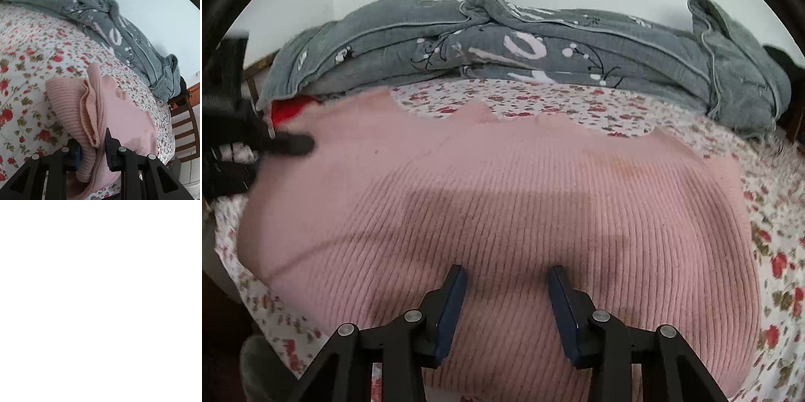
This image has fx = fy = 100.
### Where along the depth axis is the sweater at (x=81, y=109), counting from the camera? Tell me briefly.
The depth is 100 millimetres.

### As seen in the photo, which lies farther from the camera: pixel (x=27, y=140) or pixel (x=119, y=57)? Tell me briefly.
That would be pixel (x=119, y=57).

### Verify: pixel (x=75, y=148) has smaller depth from the camera than pixel (x=106, y=42). Return a boolean.
true

### Give the depth of pixel (x=33, y=180) relative to the camera. Tell me briefly.
It's about 36 millimetres away.

